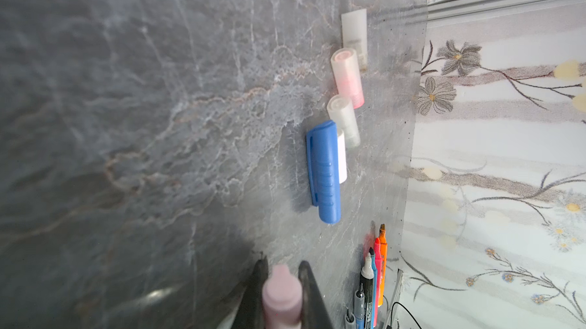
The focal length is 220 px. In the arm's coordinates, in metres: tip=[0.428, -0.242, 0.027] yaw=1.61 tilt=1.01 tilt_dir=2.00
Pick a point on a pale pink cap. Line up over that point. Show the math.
Pale pink cap: pixel (281, 297)
Spot straight below the gripper: (263, 259)
Error right in the picture ≈ -0.021 m (measured parallel to the ground, though from here the point appears right of the landing spot)
Error up in the picture ≈ 0.009 m (measured parallel to the ground, though from here the point appears below the landing spot)
Picture right, in the arm's axes = (cos(yaw), sin(yaw)) = (cos(1.61), sin(1.61)) = (-0.039, 0.999)
Picture up, in the arm's axes = (-sin(yaw), cos(yaw)) = (-0.999, -0.039)
Move = error right × picture right + error up × picture up = -0.021 × (-0.039, 0.999) + 0.009 × (-0.999, -0.039) = (-0.008, -0.021) m
Target = tip + move = (0.428, -0.242) + (-0.008, -0.021) = (0.420, -0.263) m
Length of the move = √((-0.008)² + (-0.021)²) = 0.022 m
Lined up to begin with (within 0.02 m)? 0.022 ≥ 0.02, so no
